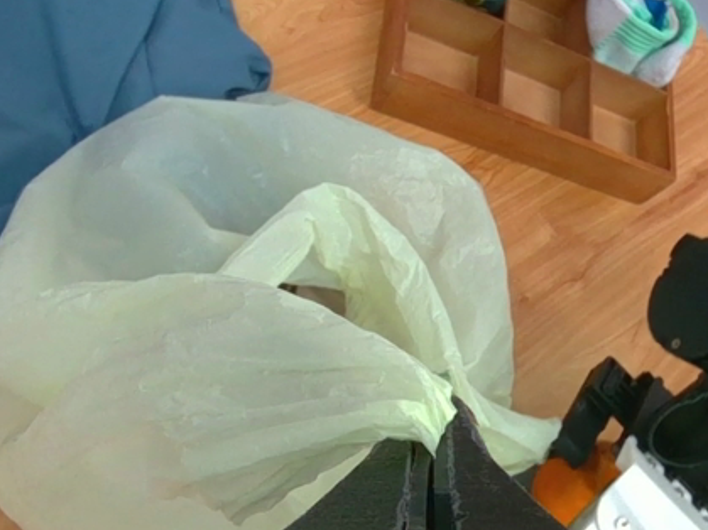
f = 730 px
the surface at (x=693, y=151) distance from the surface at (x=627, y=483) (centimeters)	48.3
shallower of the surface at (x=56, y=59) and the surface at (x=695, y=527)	surface at (x=695, y=527)
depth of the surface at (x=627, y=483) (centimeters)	30.9
